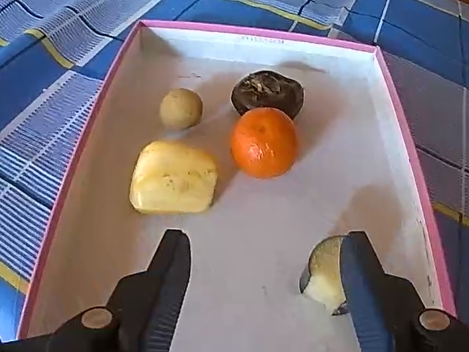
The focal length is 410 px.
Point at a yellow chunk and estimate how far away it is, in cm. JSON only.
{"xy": [174, 178], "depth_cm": 20.1}
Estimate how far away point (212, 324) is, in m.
0.174
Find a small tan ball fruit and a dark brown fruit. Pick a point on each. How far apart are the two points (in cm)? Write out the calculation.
Small tan ball fruit: pixel (181, 109), depth ≈ 24.2 cm
Dark brown fruit: pixel (267, 93), depth ≈ 25.4 cm
Offset across the image ≈ 5.3 cm
Depth offset = 25.4 − 24.2 = 1.2 cm
Total distance = √(offset across the image² + depth offset²) = √(5.3² + 1.2²) = 5.4 cm
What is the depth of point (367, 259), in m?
0.096
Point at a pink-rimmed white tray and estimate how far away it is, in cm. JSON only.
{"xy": [254, 32], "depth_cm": 29.7}
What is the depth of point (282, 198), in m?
0.229
